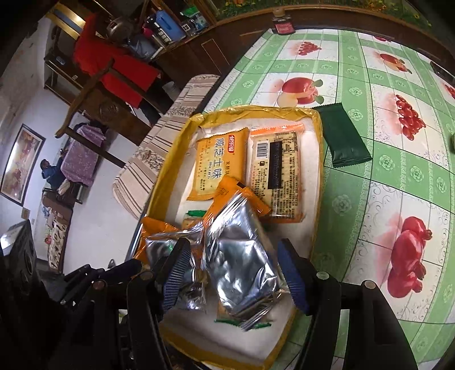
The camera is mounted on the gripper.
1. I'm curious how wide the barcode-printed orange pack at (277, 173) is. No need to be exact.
0.06m
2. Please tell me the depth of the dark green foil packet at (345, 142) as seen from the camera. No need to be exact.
Approximately 0.17m.
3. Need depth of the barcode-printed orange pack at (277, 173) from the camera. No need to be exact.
Around 0.18m.
